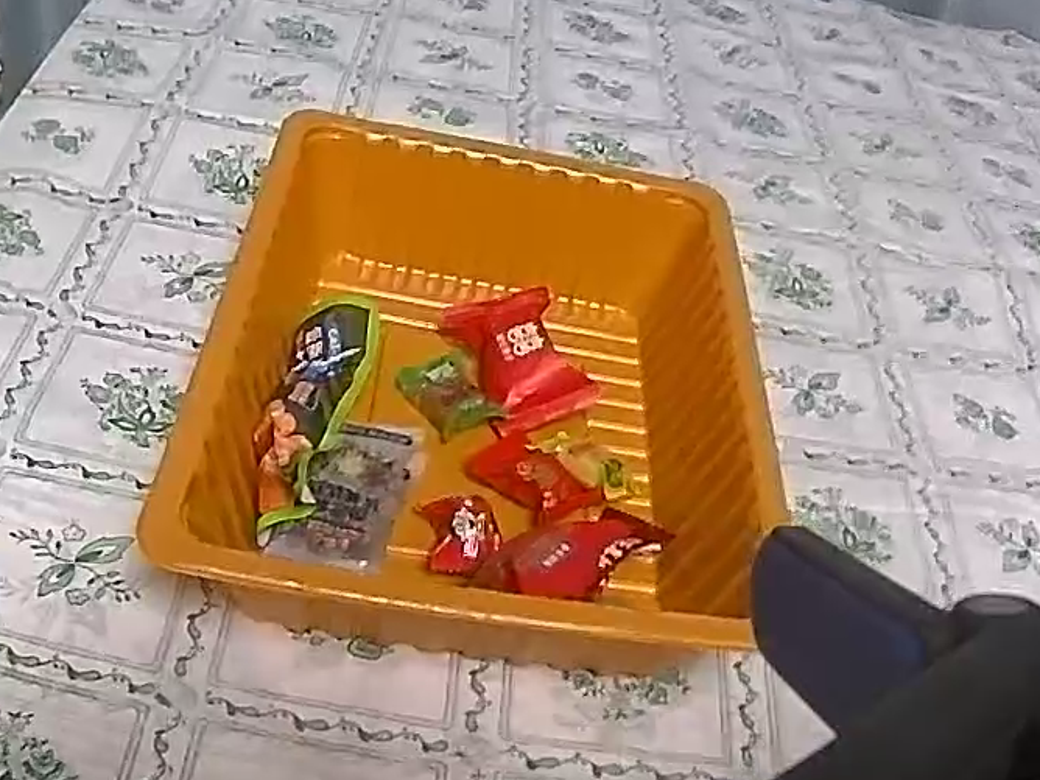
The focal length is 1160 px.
Is the measured width of the orange tray at [407, 220] above 10 centimetres?
1. Yes 2. No
Answer:
1. Yes
Which vertical direction in the frame gets the orange tray at [407, 220] over to the red packet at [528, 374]?
1. down 2. up
Answer:
1. down
